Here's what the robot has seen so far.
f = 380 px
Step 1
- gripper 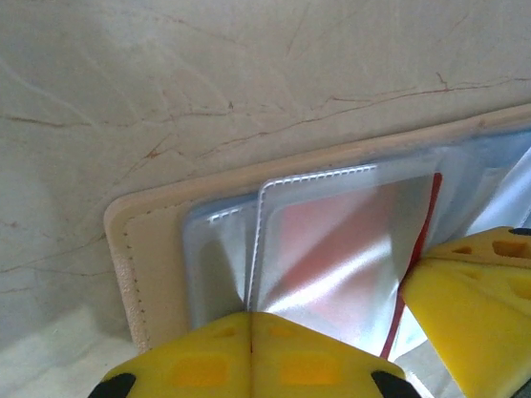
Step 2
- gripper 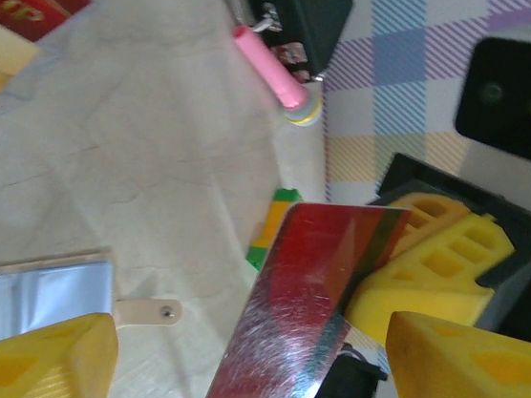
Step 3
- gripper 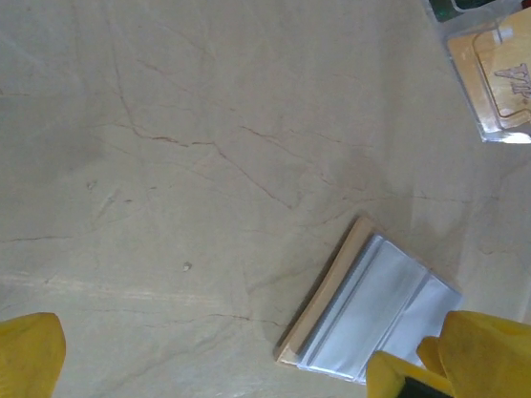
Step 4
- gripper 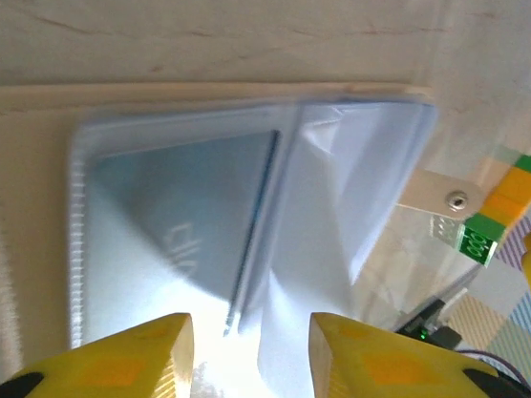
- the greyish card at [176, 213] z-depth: 3.9 inches
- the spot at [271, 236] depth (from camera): 5.2 inches
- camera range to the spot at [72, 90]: 2.6 inches
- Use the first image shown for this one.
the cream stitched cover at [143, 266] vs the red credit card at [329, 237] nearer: the cream stitched cover
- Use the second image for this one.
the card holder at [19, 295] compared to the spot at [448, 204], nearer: the spot at [448, 204]
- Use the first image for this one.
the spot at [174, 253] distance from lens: 3.1 inches
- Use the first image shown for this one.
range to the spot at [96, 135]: 2.3 inches
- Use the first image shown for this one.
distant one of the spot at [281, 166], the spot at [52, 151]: the spot at [281, 166]
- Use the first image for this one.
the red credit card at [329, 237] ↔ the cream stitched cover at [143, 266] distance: 1.9 inches
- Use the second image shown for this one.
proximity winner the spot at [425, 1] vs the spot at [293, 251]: the spot at [293, 251]
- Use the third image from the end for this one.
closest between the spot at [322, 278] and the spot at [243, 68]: the spot at [322, 278]
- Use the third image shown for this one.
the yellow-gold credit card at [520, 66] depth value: 8.6 inches
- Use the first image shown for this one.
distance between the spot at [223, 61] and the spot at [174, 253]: 1.6 inches
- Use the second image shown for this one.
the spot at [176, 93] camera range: 13.6 inches
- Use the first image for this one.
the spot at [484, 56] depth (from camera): 3.8 inches
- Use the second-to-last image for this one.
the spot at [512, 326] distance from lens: 3.3 inches
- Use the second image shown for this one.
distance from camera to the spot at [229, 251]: 17.0 inches
